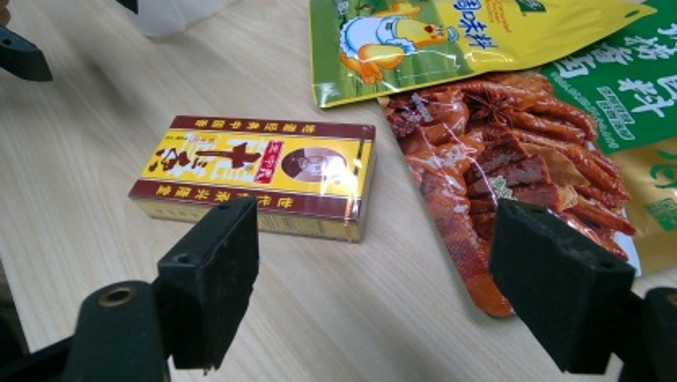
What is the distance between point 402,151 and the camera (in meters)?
0.199

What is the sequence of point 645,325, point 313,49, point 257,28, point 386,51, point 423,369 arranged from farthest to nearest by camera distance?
point 257,28, point 313,49, point 386,51, point 423,369, point 645,325

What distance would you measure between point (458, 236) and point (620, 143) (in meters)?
0.102

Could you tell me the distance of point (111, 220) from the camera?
0.664ft

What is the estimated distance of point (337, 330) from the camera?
0.502 feet

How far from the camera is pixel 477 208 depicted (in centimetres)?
17.0

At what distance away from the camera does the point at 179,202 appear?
174mm

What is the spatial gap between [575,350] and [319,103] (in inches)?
7.51

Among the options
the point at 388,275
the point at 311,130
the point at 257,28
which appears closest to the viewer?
the point at 388,275

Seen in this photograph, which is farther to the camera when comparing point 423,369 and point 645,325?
point 423,369

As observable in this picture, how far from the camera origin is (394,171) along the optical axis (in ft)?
0.647

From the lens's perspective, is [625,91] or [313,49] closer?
[625,91]

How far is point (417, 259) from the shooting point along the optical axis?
16.7 centimetres

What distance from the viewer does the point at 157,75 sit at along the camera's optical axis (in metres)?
0.277

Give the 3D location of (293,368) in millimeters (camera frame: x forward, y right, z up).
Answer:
(147, -19, -74)

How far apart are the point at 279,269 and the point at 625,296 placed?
13.8cm

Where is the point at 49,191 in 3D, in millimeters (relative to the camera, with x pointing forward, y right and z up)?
(221, -181, 0)

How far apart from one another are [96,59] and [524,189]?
1.127 ft

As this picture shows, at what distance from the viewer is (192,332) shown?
0.217 ft

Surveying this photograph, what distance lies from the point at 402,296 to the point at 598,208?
0.100 metres

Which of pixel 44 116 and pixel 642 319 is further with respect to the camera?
pixel 44 116

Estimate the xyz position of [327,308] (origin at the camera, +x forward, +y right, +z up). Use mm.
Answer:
(159, -5, -53)

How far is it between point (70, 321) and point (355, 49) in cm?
21.9
